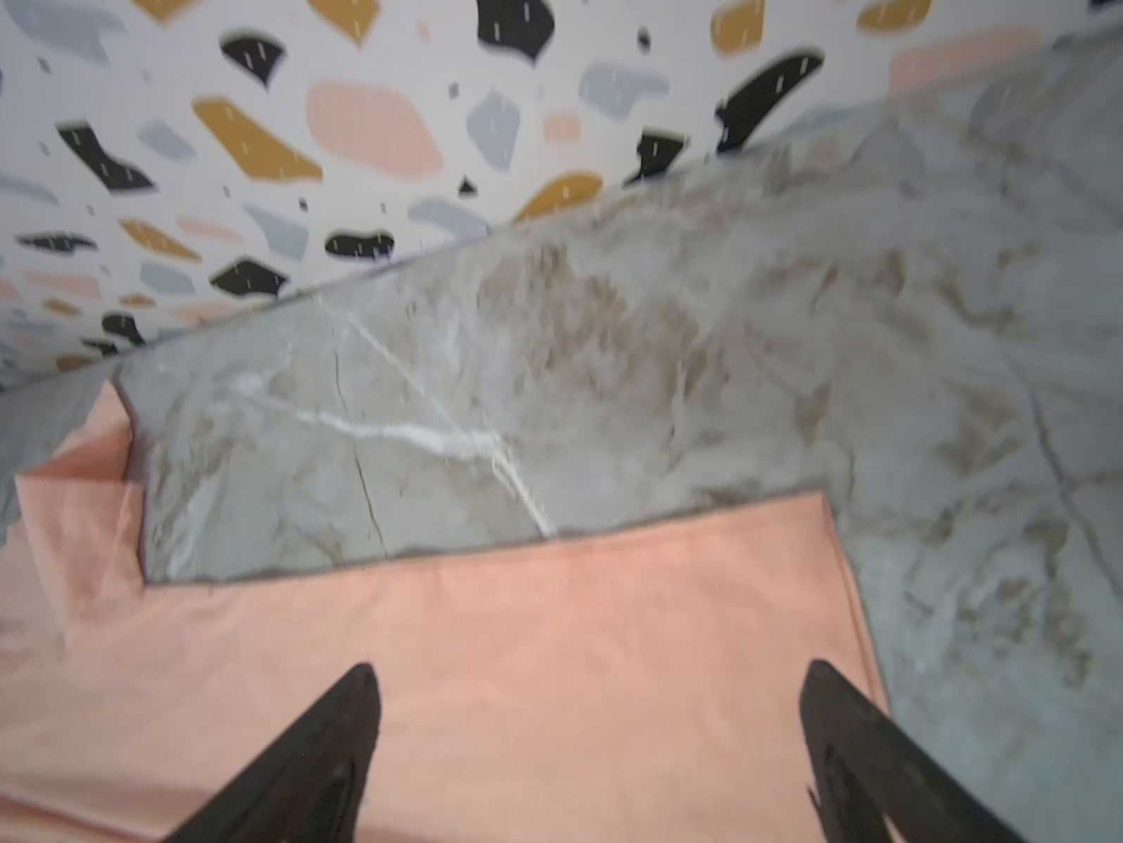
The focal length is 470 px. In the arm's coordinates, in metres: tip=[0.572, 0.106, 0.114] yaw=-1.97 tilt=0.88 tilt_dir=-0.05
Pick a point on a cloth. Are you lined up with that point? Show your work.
Cloth: pixel (589, 671)
Where the gripper would land if lowered vertically: (681, 645)
Error right in the image ~ -0.036 m
Error up in the image ~ -0.009 m
Image right, in the arm's axes = (cos(yaw), sin(yaw)) = (cos(-1.97), sin(-1.97)) = (-0.389, -0.921)
Image up, in the arm's axes = (-sin(yaw), cos(yaw)) = (0.921, -0.389)
Move = error right * image right + error up * image up = -0.036 * (-0.389, -0.921) + (-0.009) * (0.921, -0.389) = (0.006, 0.037) m
Target = tip + move = (0.572, 0.106) + (0.006, 0.037) = (0.578, 0.143) m
Length of the move = sqrt(0.006**2 + 0.037**2) = 0.037 m
Lined up (within 0.02 m)? 0.037 >= 0.02, so no
